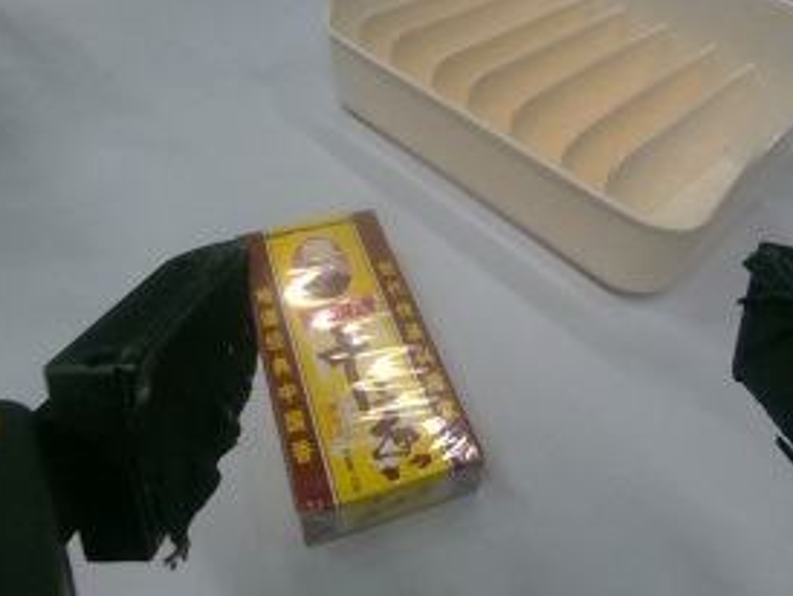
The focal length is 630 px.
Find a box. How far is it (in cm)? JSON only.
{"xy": [380, 447], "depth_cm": 19.3}
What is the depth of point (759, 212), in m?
0.324
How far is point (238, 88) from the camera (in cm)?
37.1
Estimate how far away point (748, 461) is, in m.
0.225
